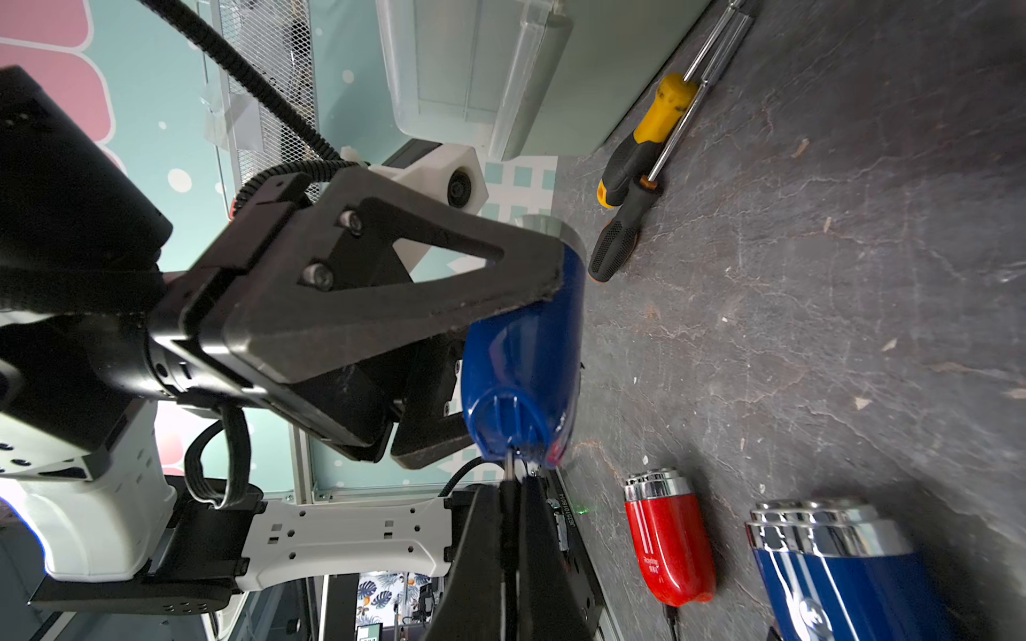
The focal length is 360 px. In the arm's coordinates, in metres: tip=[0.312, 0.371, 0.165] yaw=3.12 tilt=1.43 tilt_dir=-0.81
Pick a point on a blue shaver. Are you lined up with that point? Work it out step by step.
Blue shaver: at (849, 588)
Spot straight below the gripper: (945, 502)
Error right in the picture: about -0.014 m
Error up in the picture: about -0.027 m
Picture right, in the arm's axes = (cos(yaw), sin(yaw)) = (cos(3.12), sin(3.12)) = (-1.000, 0.022)
Picture up, in the arm's axes = (-sin(yaw), cos(yaw)) = (-0.022, -1.000)
Move = error right * picture right + error up * picture up = -0.014 * (-1.000, 0.022) + (-0.027) * (-0.022, -1.000) = (0.015, 0.027) m
Goal = tip + move = (0.312, 0.371) + (0.015, 0.027) = (0.327, 0.398) m
Distance to move = sqrt(0.015^2 + 0.027^2) = 0.031 m
Lined up (within 0.02 m)? 0.031 >= 0.02, so no
